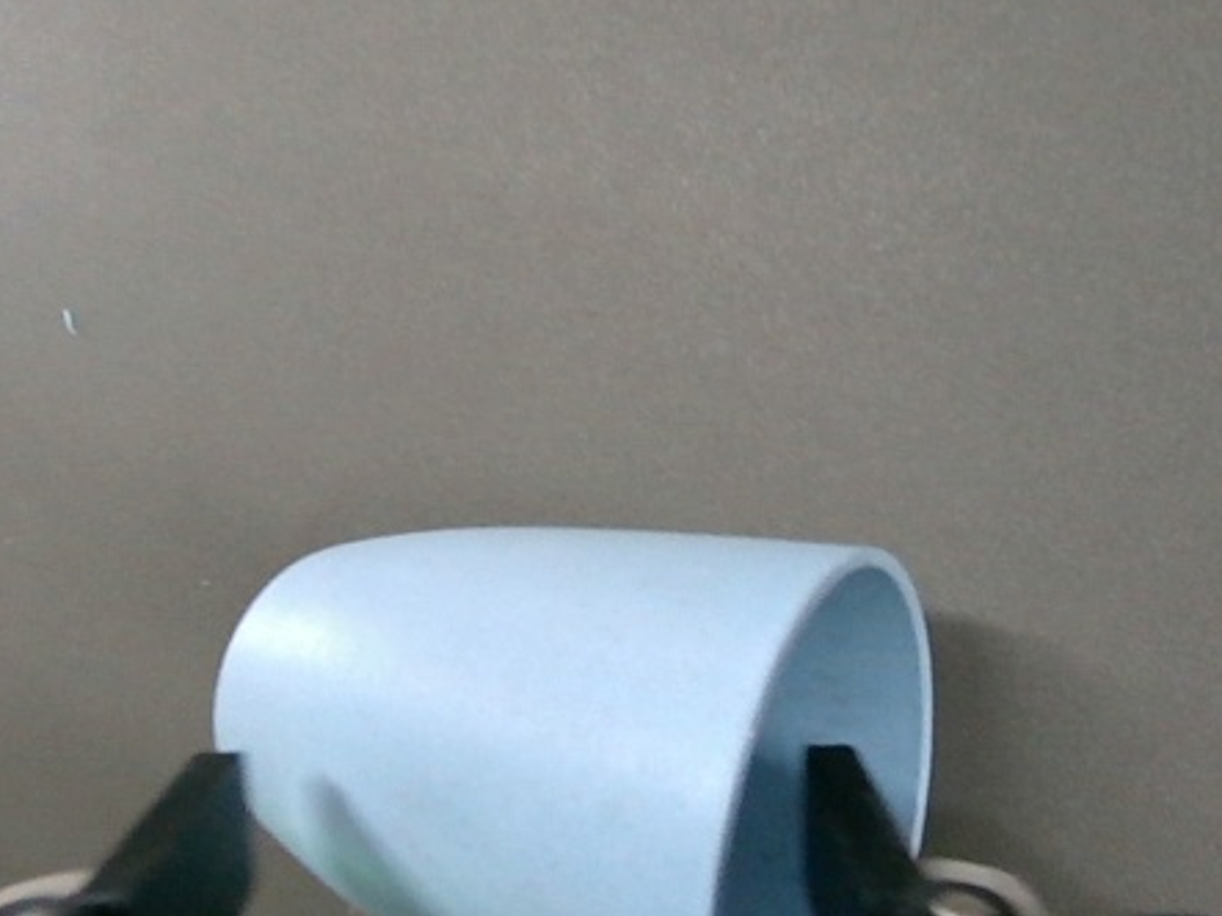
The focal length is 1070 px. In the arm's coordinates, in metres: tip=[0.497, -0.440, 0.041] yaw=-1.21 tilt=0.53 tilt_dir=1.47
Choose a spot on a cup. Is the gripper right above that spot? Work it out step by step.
Cup: at (522, 740)
Where the gripper would land: (529, 827)
Offset right in the image ≈ 0.014 m
Offset up in the image ≈ 0.017 m
Image right, in the arm's axes = (cos(yaw), sin(yaw)) = (cos(-1.21), sin(-1.21)) = (0.353, -0.936)
Image up, in the arm's axes = (-sin(yaw), cos(yaw)) = (0.936, 0.353)
Move = offset right × image right + offset up × image up = 0.014 × (0.353, -0.936) + 0.017 × (0.936, 0.353) = (0.021, -0.007) m
New position = tip + move = (0.497, -0.440) + (0.021, -0.007) = (0.518, -0.447) m
Distance to move = √(0.021² + (-0.007)²) = 0.022 m
Lined up (within 0.02 m)? 0.022 ≥ 0.02, so no
